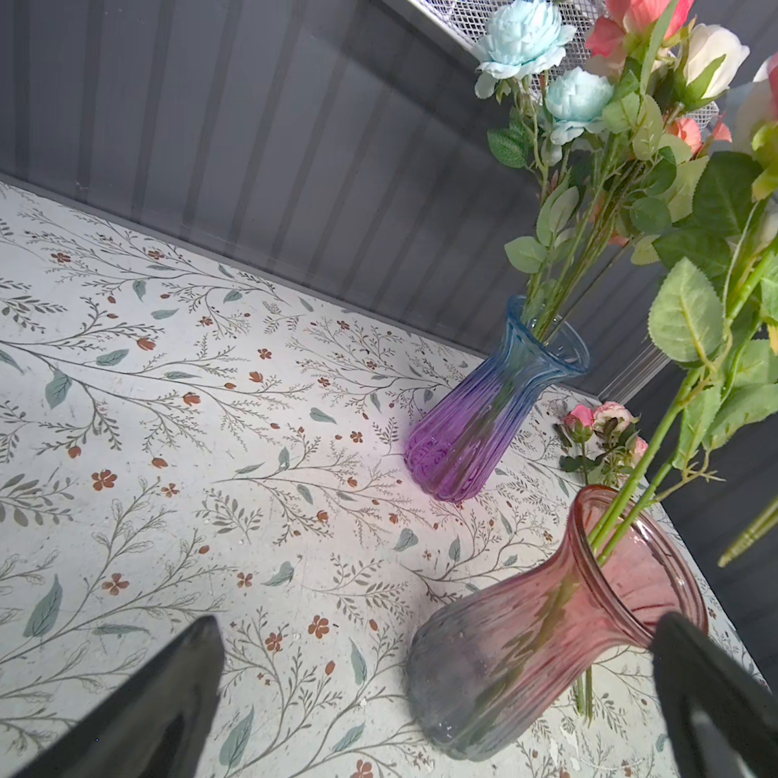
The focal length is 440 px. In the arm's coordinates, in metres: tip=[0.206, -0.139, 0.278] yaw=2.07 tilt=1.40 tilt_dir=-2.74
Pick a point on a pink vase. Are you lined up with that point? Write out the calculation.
Pink vase: pixel (528, 647)
Going straight down, the gripper lands: below the picture
Error right in the picture ≈ 0.151 m
Error up in the picture ≈ 0.081 m
Picture right, in the arm's axes = (cos(yaw), sin(yaw)) = (cos(2.07), sin(2.07)) = (-0.479, 0.878)
Picture up, in the arm's axes = (-sin(yaw), cos(yaw)) = (-0.878, -0.479)
Move = error right × picture right + error up × picture up = 0.151 × (-0.479, 0.878) + 0.081 × (-0.878, -0.479) = (-0.143, 0.094) m
Goal = tip + move = (0.206, -0.139) + (-0.143, 0.094) = (0.063, -0.045) m
Distance to move = √((-0.143)² + 0.094²) = 0.171 m
Lined up (within 0.02 m)? 0.171 ≥ 0.02, so no
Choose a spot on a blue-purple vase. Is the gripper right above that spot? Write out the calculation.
Blue-purple vase: pixel (487, 410)
Going straight down, the gripper lands: below the picture
Error right in the picture ≈ 0.145 m
Error up in the picture ≈ 0.295 m
Picture right, in the arm's axes = (cos(yaw), sin(yaw)) = (cos(2.07), sin(2.07)) = (-0.479, 0.878)
Picture up, in the arm's axes = (-sin(yaw), cos(yaw)) = (-0.878, -0.479)
Move = error right × picture right + error up × picture up = 0.145 × (-0.479, 0.878) + 0.295 × (-0.878, -0.479) = (-0.328, -0.014) m
Goal = tip + move = (0.206, -0.139) + (-0.328, -0.014) = (-0.122, -0.153) m
Distance to move = √((-0.328)² + (-0.014)²) = 0.328 m
Lined up (within 0.02 m)? 0.328 ≥ 0.02, so no
